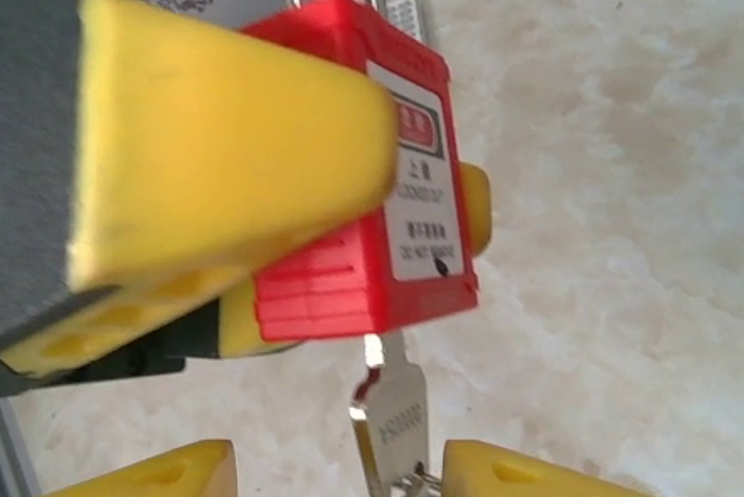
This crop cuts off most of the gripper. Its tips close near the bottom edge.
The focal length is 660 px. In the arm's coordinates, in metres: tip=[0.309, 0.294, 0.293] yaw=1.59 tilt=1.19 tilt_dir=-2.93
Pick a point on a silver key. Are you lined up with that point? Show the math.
Silver key: pixel (389, 408)
Spot straight below the gripper: (353, 483)
Gap right in the picture ≈ 0.007 m
Gap up in the picture ≈ 0.010 m
Picture right, in the arm's axes = (cos(yaw), sin(yaw)) = (cos(1.59), sin(1.59)) = (-0.019, 1.000)
Picture up, in the arm's axes = (-sin(yaw), cos(yaw)) = (-1.000, -0.019)
Move = gap right * picture right + gap up * picture up = 0.007 * (-0.019, 1.000) + 0.010 * (-1.000, -0.019) = (-0.010, 0.007) m
Goal = tip + move = (0.309, 0.294) + (-0.010, 0.007) = (0.299, 0.301) m
Distance to move = sqrt((-0.010)^2 + 0.007^2) = 0.012 m
Lined up (within 0.02 m)? 0.012 < 0.02, so yes
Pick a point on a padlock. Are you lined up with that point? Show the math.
Padlock: pixel (393, 270)
Spot straight below the gripper: (353, 483)
Gap right in the picture ≈ 0.016 m
Gap up in the picture ≈ 0.018 m
Picture right, in the arm's axes = (cos(yaw), sin(yaw)) = (cos(1.59), sin(1.59)) = (-0.019, 1.000)
Picture up, in the arm's axes = (-sin(yaw), cos(yaw)) = (-1.000, -0.019)
Move = gap right * picture right + gap up * picture up = 0.016 * (-0.019, 1.000) + 0.018 * (-1.000, -0.019) = (-0.018, 0.016) m
Goal = tip + move = (0.309, 0.294) + (-0.018, 0.016) = (0.291, 0.310) m
Distance to move = sqrt((-0.018)^2 + 0.016^2) = 0.024 m
Lined up (within 0.02 m)? 0.024 >= 0.02, so no
